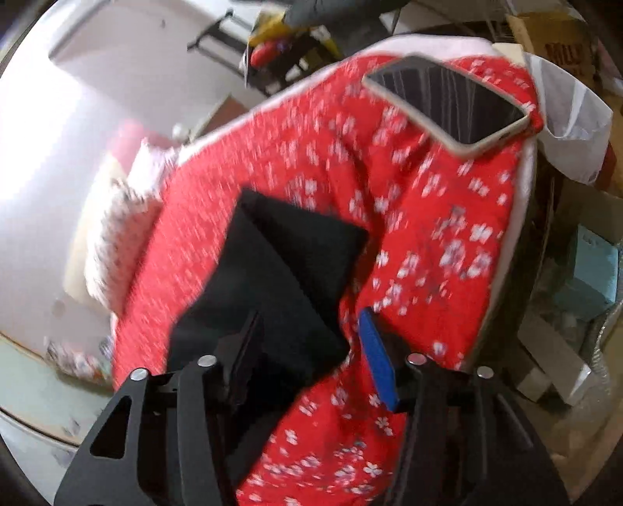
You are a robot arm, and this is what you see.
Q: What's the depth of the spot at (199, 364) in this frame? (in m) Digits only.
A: 0.071
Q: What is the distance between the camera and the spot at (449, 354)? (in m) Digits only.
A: 0.087
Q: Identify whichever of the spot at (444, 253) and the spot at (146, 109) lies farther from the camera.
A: spot at (146, 109)
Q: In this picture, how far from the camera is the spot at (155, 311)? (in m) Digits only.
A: 0.479
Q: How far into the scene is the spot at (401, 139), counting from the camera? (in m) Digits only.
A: 0.140
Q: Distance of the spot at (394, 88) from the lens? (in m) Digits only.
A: 0.148
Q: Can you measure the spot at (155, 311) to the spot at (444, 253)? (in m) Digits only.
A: 0.598
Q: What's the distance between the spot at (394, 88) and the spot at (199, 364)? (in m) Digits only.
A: 0.211
